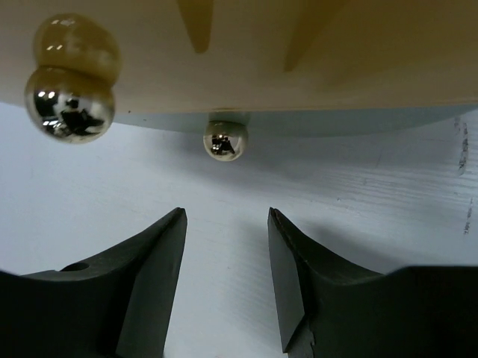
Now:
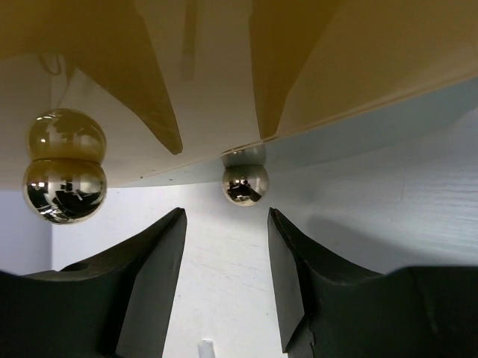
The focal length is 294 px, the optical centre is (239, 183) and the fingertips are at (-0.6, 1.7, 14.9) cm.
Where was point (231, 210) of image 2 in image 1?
[198, 167]
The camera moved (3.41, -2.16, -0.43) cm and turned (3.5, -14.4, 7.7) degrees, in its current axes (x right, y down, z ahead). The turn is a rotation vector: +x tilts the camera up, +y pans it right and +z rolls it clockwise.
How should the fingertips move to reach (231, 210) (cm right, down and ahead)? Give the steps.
In image 1: (198, 167)
Lens distortion: small
With the camera's turn undone = (198, 167) rotated by (-3.5, 14.4, -7.7) degrees = (272, 186)
Parallax in x = 272 - 231 = 41 px
Pixels from centre = 272 - 239 = 33 px
Depth = (focal length × move right - pixels from centre × move ahead) / parallax = (294 × 3.41 - 33 × (-0.43)) / 41 = (1002.54 - (-14.19)) / 41 = 1016.73 / 41 = 24.8 cm
Right of the camera = (x - centre x) × depth / focal length = (231 - 239) × 24.8 / 294 = -0.7 cm
Down from the camera = (y - centre y) × depth / focal length = (210 - 183) × 24.8 / 294 = 2.3 cm
Offset = (right, down, depth) - fingertips = (-0.7, 2.3, 24.8) - (-0.6, 1.7, 14.9) = (-0.1, 0.6, 9.9) cm
If I closed now, would that point be between the fingertips? no
